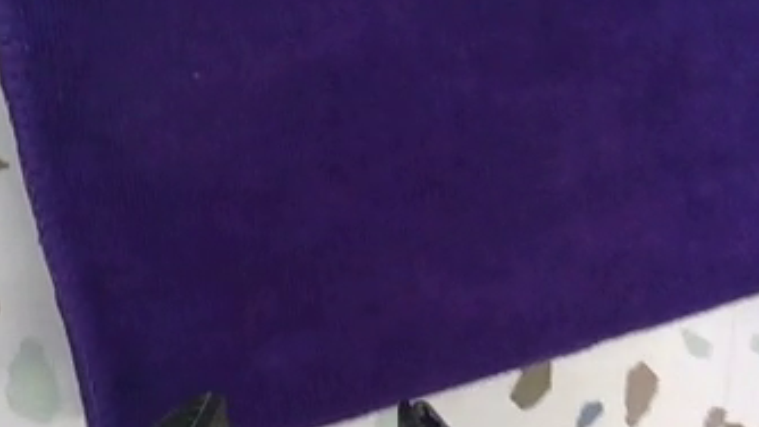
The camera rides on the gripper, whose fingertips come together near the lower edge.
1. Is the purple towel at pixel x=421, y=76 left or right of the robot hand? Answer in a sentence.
The lateral correction needed for the purple towel at pixel x=421, y=76 is to the right.
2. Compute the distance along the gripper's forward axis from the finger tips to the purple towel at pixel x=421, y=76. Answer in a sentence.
The fingertips would draw even with the purple towel at pixel x=421, y=76 after a forward move of 3.8 inches.
